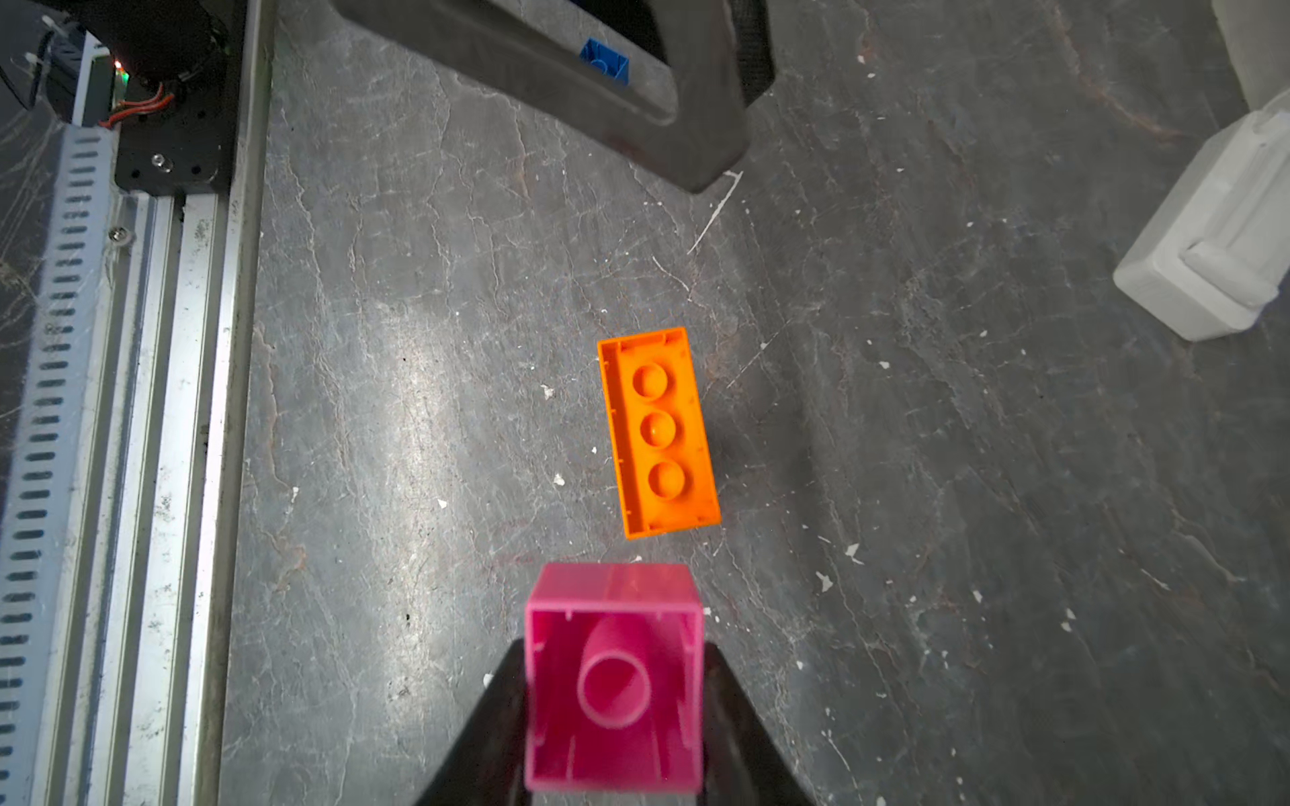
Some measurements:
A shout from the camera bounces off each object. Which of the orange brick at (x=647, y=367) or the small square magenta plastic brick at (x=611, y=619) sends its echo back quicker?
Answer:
the small square magenta plastic brick
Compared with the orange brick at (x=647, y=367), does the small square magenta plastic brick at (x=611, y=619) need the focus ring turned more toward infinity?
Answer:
no
